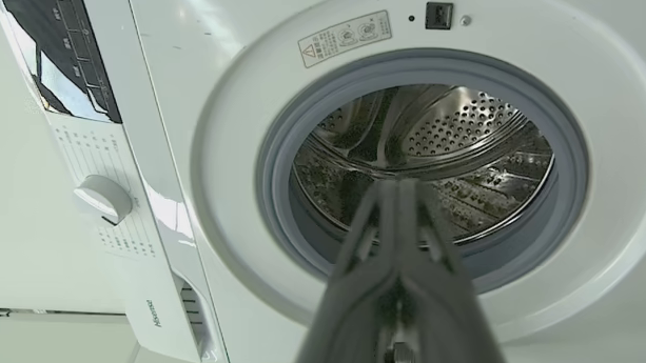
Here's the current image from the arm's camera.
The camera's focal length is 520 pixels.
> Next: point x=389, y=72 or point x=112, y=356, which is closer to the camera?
point x=389, y=72
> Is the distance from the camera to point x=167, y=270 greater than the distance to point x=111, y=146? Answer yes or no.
yes
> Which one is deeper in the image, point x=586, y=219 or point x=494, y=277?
point x=494, y=277
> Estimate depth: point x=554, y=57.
~423 mm
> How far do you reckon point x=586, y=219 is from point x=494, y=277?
~135 mm
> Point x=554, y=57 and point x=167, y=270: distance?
~475 mm
